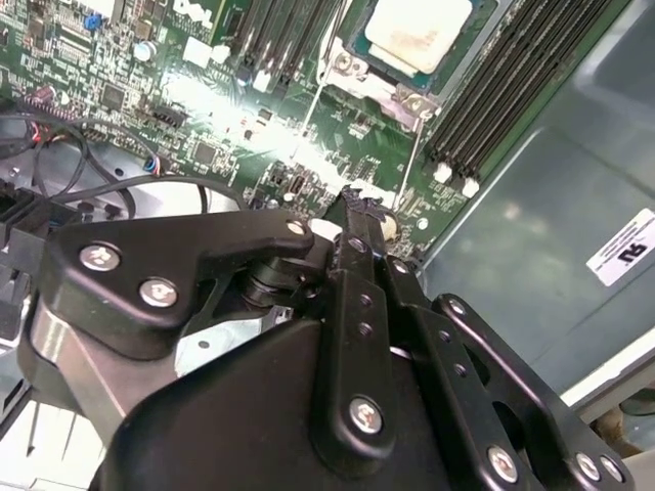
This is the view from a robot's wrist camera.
Find the depth of the cpu cover near (382, 94). Give it in inches. No need to be exact. Leave out the unit.
=> 9
does the spot at (396, 120) sit further than 4 inches away from the lens
Answer yes or no.
=> yes
dist the spot at (316, 413) to the cpu cover near (382, 94)? Give it in inches. No need to be exact. Leave out the unit.
=> 8
I want to know how far the spot at (278, 343) is from the camera. Give it in inches. No need to be exact. Leave out the unit.
=> 3
Give the depth of the spot at (510, 75) relative to the camera. Give it in inches. No need to be exact. Leave out the unit.
=> 9
The spot at (316, 413) or the spot at (204, 323): which one is farther away from the camera?
=> spot at (204, 323)
What's the distance to the spot at (230, 27) from the camera position? Give it in inches. No need to be exact. Leave out the unit.
=> 8
Determine whether the spot at (299, 229) is positioned at a distance of less than 11 inches from the camera. Answer yes or no.
=> yes
